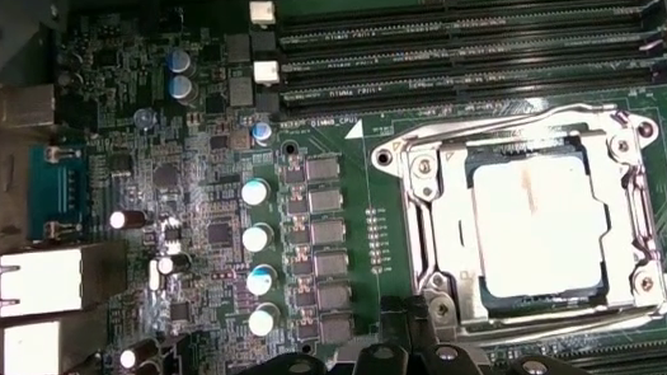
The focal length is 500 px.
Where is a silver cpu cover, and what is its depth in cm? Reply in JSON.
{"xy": [534, 244], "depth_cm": 16.4}
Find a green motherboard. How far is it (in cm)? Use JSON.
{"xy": [178, 155], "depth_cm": 17.3}
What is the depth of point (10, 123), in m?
0.15
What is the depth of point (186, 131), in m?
0.17
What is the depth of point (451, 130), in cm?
17.4
